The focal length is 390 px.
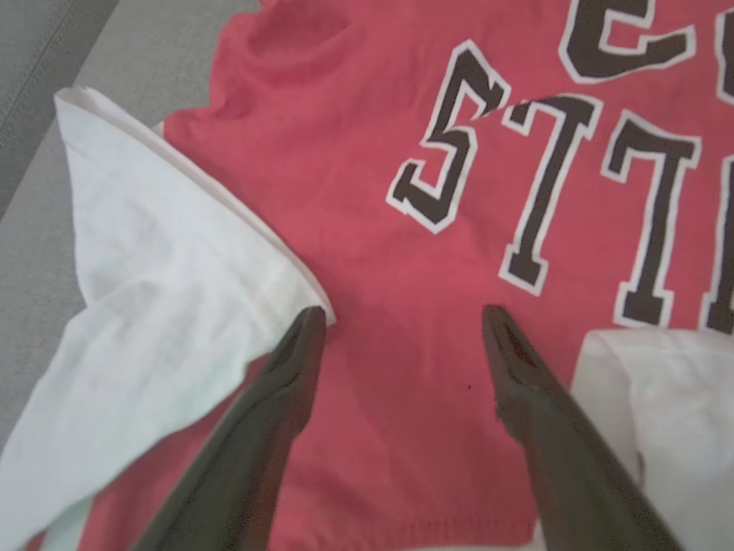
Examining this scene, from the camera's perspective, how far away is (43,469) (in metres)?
0.111

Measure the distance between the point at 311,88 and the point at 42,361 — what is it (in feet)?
0.467

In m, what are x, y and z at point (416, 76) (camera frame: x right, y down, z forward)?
(0.016, -0.064, 0.127)

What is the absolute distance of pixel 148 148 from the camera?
0.138 metres

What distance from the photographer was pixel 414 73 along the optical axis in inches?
5.01

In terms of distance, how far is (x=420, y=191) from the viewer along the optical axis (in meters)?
0.110

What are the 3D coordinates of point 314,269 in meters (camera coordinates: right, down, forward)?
(-0.015, -0.002, 0.115)

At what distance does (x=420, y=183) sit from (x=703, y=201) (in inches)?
3.08

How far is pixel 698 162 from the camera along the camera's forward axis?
102 millimetres

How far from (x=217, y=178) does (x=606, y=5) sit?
14.3 centimetres

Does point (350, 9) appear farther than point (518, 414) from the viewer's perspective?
Yes

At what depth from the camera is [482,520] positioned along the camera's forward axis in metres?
0.088

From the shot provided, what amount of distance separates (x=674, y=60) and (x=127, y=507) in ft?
0.692

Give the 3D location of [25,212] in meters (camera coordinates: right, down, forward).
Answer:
(-0.167, -0.031, 0.201)

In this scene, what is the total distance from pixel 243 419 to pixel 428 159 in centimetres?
8.3

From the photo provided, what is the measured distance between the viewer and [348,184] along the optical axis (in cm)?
12.2

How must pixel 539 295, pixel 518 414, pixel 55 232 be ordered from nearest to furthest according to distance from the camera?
1. pixel 518 414
2. pixel 539 295
3. pixel 55 232

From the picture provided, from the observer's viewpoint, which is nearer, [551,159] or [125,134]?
[551,159]

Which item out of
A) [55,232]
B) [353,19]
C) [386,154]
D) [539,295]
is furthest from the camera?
[55,232]

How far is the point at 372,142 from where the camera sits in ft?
0.416

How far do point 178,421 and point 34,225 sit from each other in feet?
0.487

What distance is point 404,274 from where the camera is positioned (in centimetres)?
10.9

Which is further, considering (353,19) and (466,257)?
(353,19)
